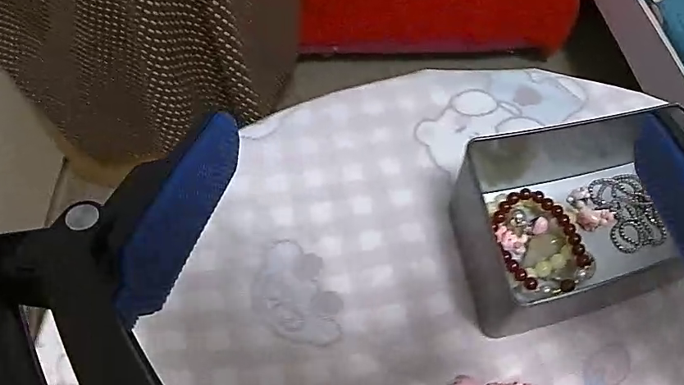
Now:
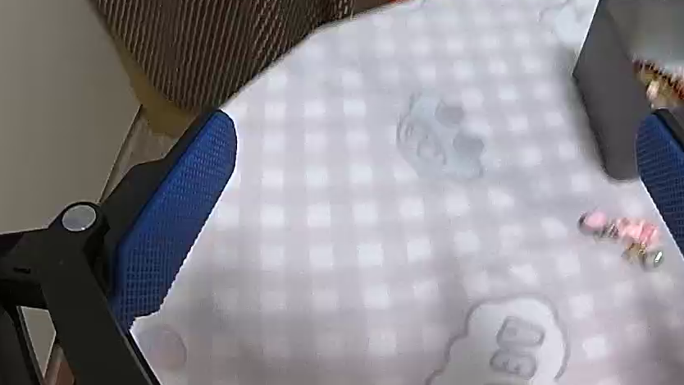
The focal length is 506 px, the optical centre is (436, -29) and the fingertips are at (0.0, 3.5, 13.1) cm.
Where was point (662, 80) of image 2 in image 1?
[549, 212]
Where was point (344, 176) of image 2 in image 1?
[201, 339]
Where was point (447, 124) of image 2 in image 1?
[304, 280]
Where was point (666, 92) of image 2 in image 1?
[554, 228]
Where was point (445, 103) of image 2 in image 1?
[303, 252]
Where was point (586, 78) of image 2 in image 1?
[461, 214]
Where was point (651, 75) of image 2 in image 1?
[535, 205]
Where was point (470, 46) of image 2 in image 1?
[331, 179]
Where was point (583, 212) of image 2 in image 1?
[453, 377]
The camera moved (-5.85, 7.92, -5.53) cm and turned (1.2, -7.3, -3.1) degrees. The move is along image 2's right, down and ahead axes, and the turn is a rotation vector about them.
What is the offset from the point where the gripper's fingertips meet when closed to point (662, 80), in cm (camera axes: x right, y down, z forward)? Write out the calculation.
Same point in image 1: (549, 212)
Lens distortion: too large to triangulate
Depth by eye ≈ 30.9 cm
Right of the camera ≈ 15.1 cm
Down from the camera ≈ 7.3 cm
Offset = (right, down, depth) - fingertips = (15.1, 7.3, 30.9) - (0.0, 3.5, 13.1) = (15.1, 3.8, 17.8) cm
Between the fingers? no
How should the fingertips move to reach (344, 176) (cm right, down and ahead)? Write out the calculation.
Same point in image 1: (201, 339)
Lens distortion: too large to triangulate
Depth by eye ≈ 25.6 cm
Right of the camera ≈ -5.0 cm
Down from the camera ≈ 11.2 cm
Offset = (right, down, depth) - fingertips = (-5.0, 11.2, 25.6) - (0.0, 3.5, 13.1) = (-5.0, 7.7, 12.5) cm
Between the fingers? no
